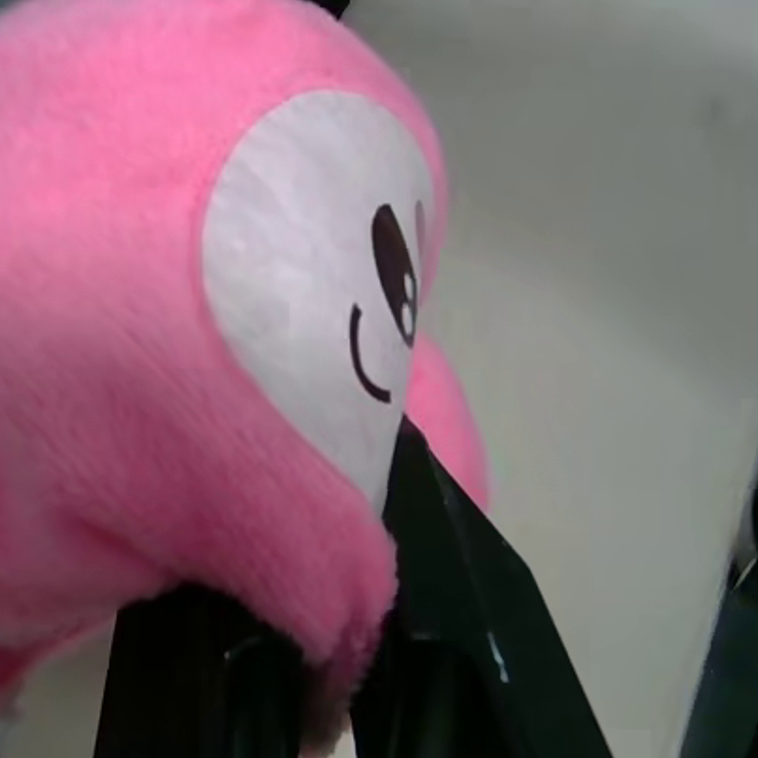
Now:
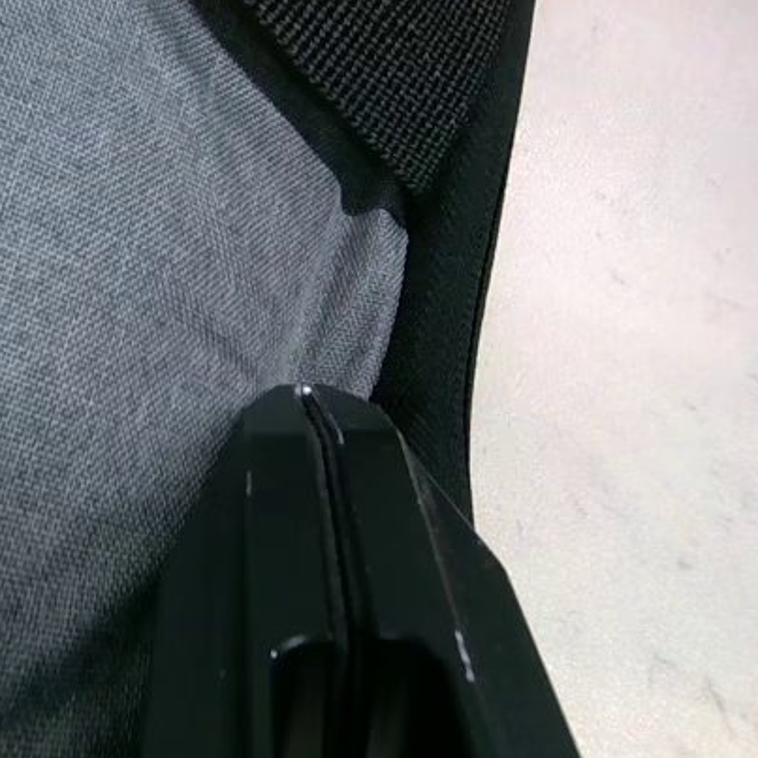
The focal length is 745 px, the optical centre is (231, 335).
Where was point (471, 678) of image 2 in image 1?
on the gripper
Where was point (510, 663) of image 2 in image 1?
on the gripper
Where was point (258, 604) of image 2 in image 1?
on the gripper
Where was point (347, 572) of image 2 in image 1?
on the gripper
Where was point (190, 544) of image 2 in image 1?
on the gripper
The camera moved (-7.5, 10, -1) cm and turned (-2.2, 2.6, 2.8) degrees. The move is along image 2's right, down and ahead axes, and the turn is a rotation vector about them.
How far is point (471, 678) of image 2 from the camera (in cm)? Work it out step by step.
Match in image 1: it moves with the camera, so can't triangulate
Depth ≈ 5.6 cm
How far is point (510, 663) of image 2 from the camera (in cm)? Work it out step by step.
Match in image 1: it moves with the camera, so can't triangulate
Depth ≈ 5.9 cm
